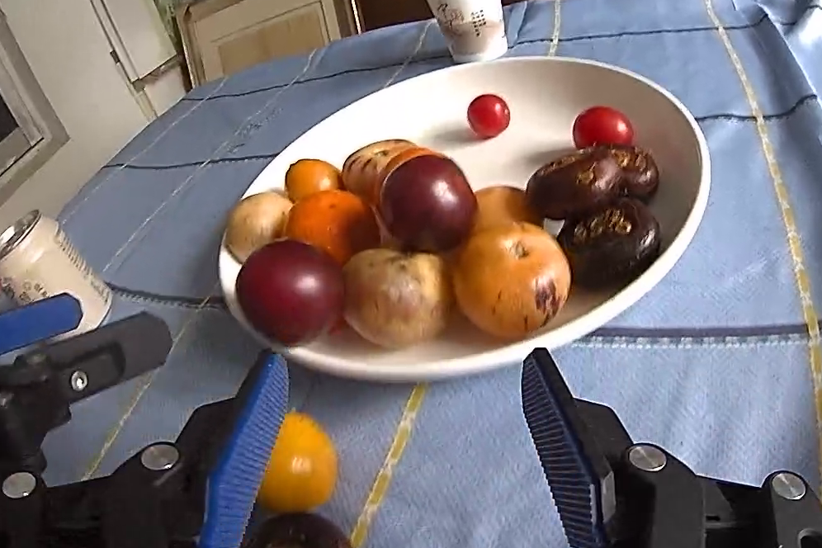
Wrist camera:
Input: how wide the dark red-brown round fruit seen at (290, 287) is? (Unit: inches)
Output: It's about 1.5 inches across.
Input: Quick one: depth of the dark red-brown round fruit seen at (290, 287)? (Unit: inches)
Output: Somewhere near 6.8 inches.
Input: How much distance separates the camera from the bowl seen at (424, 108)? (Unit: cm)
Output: The depth is 34.9 centimetres.
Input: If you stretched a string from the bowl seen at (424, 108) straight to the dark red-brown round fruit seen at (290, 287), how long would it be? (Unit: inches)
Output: Close to 8.4 inches.
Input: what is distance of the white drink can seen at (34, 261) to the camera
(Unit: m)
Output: The depth is 0.263 metres.
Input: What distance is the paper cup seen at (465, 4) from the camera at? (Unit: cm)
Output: Roughly 40.6 centimetres.
